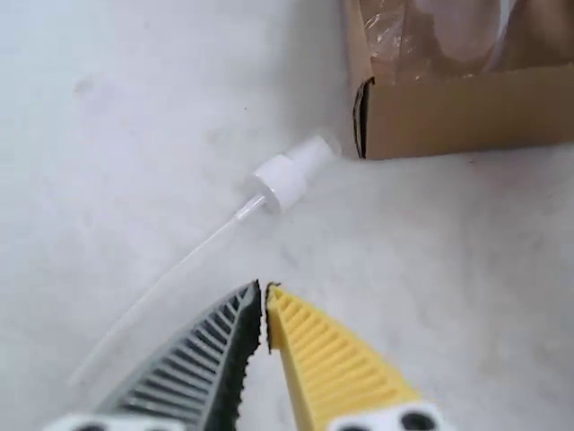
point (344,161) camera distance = 20.4 cm
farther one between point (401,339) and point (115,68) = point (115,68)
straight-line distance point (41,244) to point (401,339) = 17.5 cm
